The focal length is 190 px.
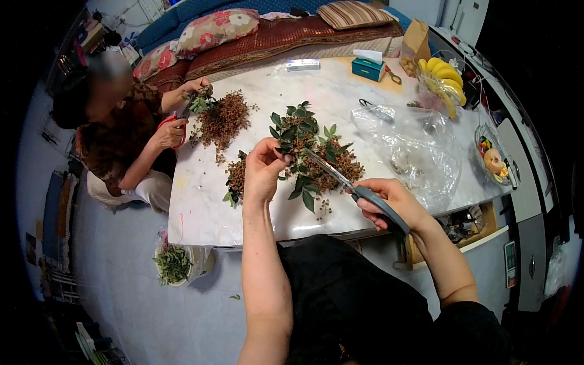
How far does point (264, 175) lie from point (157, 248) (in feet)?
2.55

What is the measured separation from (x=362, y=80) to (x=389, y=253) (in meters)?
0.77

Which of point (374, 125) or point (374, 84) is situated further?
point (374, 84)

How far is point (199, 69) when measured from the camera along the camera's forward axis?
2.973 ft

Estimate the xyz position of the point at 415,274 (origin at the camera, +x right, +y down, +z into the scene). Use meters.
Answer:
(0.513, 0.379, 0.675)

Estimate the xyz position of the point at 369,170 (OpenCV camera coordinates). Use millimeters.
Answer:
(179, -56, 481)

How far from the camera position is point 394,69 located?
0.62m

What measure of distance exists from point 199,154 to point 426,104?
30.93 inches

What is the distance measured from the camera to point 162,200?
0.57 meters

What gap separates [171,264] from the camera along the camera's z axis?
64.4cm

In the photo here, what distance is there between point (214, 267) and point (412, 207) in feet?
3.15

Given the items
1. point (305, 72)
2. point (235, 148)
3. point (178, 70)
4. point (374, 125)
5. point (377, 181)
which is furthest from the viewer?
point (178, 70)

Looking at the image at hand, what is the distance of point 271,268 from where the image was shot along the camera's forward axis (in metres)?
0.30

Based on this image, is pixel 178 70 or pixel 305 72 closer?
pixel 305 72

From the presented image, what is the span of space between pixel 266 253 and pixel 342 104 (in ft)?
1.69

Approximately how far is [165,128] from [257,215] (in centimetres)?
44.6

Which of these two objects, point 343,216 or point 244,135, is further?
point 244,135

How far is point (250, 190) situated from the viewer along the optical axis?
0.31 m

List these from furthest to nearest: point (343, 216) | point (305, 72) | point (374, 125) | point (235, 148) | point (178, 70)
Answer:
point (178, 70) → point (305, 72) → point (235, 148) → point (374, 125) → point (343, 216)

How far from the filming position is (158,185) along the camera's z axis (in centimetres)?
54.8

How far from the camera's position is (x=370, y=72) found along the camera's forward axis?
0.57 metres

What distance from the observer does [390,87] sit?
0.59m

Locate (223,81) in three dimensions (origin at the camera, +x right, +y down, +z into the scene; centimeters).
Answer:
(-36.4, -50.3, 70.3)
